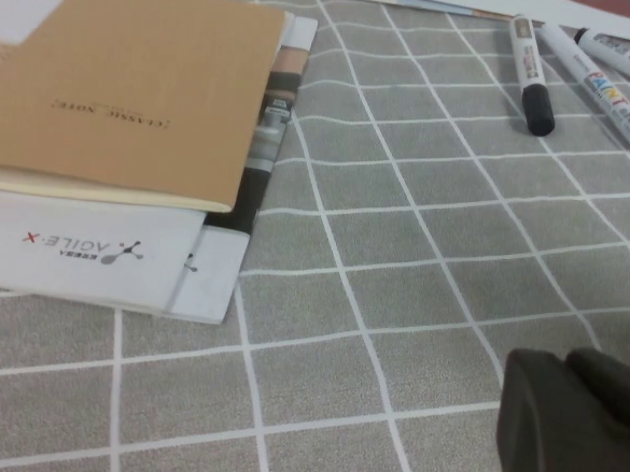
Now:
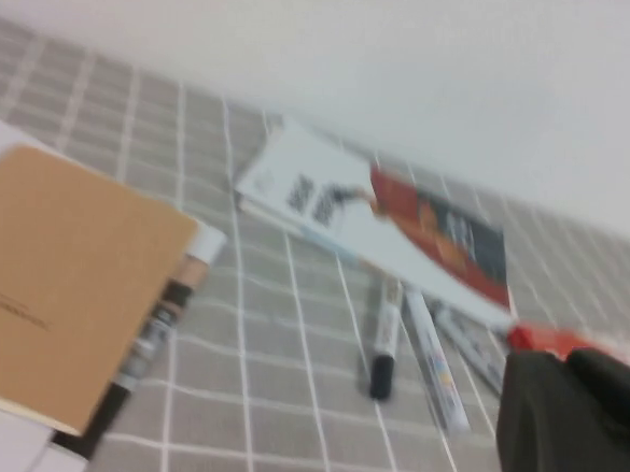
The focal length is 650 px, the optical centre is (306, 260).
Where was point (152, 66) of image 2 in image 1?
out of view
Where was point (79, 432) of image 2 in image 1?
[229, 207]
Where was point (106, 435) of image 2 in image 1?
[259, 213]
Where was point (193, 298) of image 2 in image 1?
[303, 83]
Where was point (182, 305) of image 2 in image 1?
[294, 91]
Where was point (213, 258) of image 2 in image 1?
[311, 44]
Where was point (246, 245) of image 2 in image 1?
[342, 25]
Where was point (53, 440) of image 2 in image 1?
[207, 222]
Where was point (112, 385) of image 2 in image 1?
[249, 169]
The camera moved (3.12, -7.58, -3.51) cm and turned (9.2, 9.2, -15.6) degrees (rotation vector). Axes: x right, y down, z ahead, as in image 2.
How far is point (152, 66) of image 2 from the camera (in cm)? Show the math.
Same point in image 1: out of view, so can't triangulate
Estimated depth: about 69.1 cm
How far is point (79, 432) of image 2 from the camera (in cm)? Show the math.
Same point in image 1: (229, 207)
Lens distortion: small
Corrected for the turn = (229, 207) rotated by (-9.2, -9.2, 15.6) degrees = (125, 277)
Disparity in y = 277 - 432 = -155 px
Pixels from centre = 277 - 260 = 17 px
Depth = (focal length * move down - pixels from centre * move ahead) / disparity = (650 * (-7.58) - 17 * (-3.51)) / (-155) = (-4927 - (-59.67)) / (-155) = -4867.33 / (-155) = 31.4 cm
